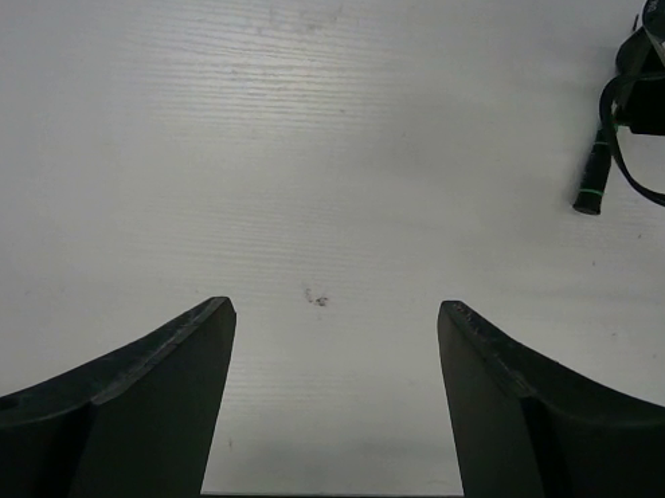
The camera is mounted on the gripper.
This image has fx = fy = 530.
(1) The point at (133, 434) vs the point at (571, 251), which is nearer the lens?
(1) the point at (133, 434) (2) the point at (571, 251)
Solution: (1)
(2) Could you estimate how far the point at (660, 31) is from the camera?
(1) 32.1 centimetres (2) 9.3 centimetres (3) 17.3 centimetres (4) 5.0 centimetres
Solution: (3)
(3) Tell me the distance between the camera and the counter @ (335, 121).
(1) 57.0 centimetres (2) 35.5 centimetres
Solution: (2)
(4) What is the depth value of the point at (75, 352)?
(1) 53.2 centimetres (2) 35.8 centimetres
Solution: (2)
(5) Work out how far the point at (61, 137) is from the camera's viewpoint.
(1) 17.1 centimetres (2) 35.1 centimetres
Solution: (2)
